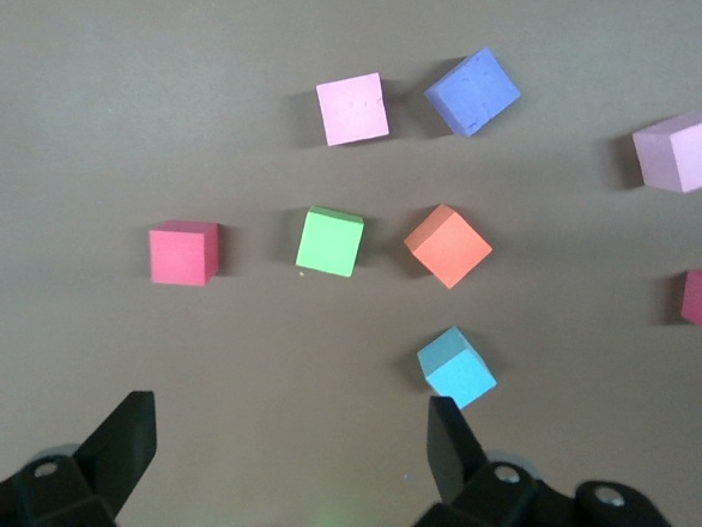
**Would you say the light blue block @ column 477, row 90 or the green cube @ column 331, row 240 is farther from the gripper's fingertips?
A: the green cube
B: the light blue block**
B

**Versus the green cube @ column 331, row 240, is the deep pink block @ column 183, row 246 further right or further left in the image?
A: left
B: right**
A

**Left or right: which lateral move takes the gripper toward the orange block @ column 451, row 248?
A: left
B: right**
B

